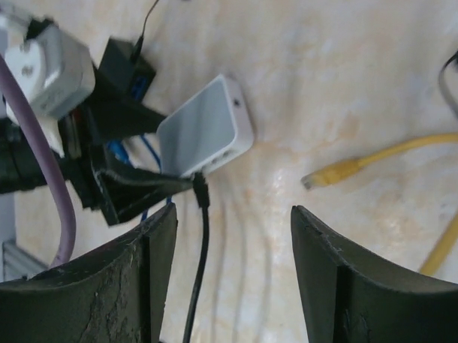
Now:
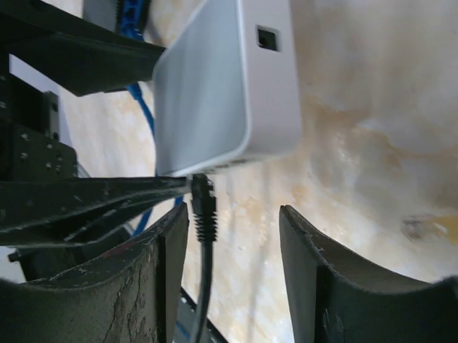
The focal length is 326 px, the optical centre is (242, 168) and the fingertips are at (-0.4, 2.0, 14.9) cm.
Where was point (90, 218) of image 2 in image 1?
[135, 198]
